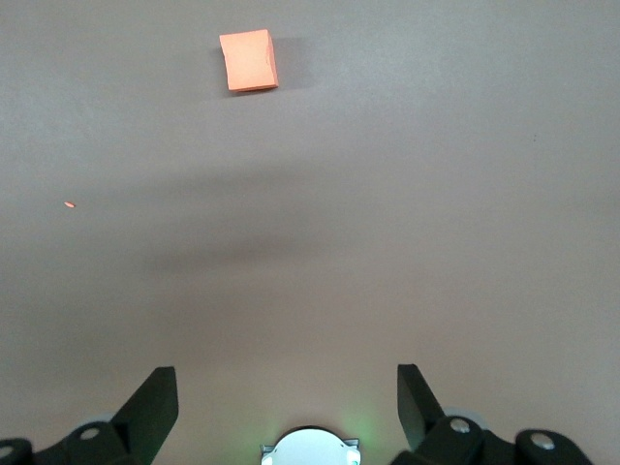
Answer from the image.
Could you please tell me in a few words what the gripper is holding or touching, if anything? Nothing, it appears empty
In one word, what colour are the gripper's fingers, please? Black
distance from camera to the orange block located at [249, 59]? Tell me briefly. The depth is 46 cm.
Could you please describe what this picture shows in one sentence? A robot gripper's two dark fingers are at the bottom edge, over a plain greyish surface with an orange block near the top and a tiny orange piece to the left.
